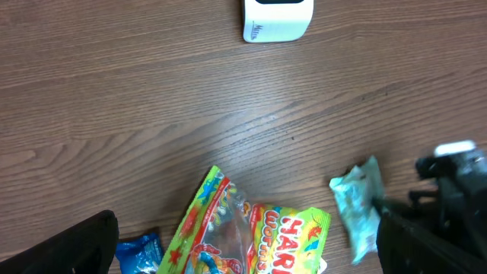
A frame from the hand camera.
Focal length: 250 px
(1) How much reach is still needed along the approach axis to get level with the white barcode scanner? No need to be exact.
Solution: 275 mm
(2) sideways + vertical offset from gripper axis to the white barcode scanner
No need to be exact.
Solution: Right: 41 mm, up: 70 mm
